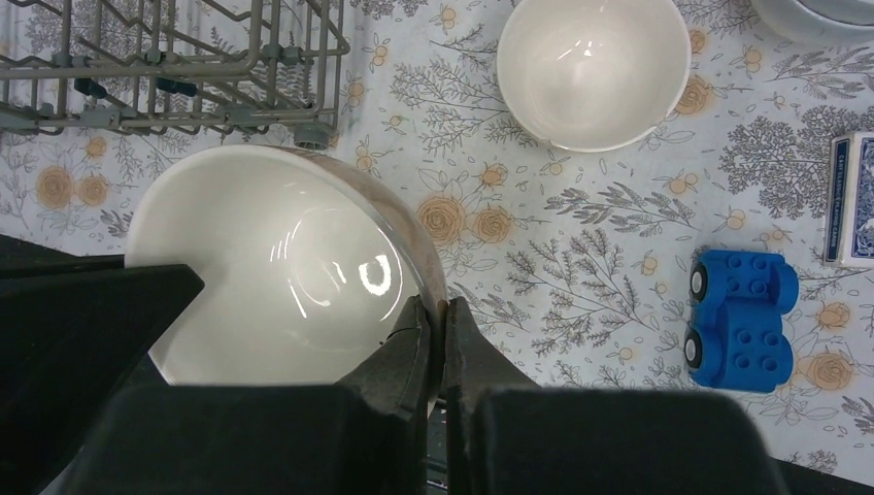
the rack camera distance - 8in
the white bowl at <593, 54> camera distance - 13in
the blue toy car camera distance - 12in
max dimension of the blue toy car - 4in
